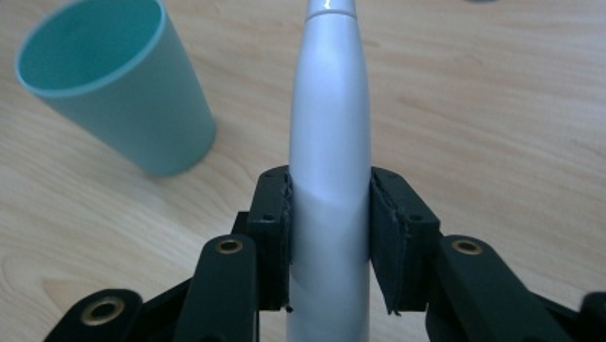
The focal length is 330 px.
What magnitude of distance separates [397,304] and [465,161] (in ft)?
0.574

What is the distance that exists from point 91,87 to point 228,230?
115 millimetres

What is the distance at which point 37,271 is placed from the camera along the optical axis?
0.737ft

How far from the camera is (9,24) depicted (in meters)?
0.385

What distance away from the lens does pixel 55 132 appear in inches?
11.35

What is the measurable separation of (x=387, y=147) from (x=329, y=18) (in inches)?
5.95

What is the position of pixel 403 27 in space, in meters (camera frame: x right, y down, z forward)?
(0.090, -0.128, 0.295)

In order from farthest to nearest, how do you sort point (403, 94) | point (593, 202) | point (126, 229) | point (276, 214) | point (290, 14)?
point (290, 14) → point (403, 94) → point (126, 229) → point (593, 202) → point (276, 214)

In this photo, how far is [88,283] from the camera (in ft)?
0.707

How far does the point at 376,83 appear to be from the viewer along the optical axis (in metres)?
0.267

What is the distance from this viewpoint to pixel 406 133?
24.0cm

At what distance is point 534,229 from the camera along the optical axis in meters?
0.195

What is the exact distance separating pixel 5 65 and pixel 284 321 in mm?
399

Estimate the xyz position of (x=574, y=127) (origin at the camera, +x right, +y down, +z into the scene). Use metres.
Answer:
(0.185, -0.029, 0.224)

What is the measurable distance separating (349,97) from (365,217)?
0.034 meters

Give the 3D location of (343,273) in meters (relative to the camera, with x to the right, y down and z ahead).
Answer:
(0.011, 0.028, 0.091)

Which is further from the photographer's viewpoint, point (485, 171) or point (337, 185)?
point (485, 171)

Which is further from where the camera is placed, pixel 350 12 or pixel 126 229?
pixel 126 229

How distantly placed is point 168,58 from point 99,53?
0.246ft

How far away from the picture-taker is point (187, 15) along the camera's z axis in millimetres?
346

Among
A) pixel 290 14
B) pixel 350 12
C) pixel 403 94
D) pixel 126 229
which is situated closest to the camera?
pixel 350 12

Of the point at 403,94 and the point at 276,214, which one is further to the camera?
the point at 403,94

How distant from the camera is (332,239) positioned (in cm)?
9.0
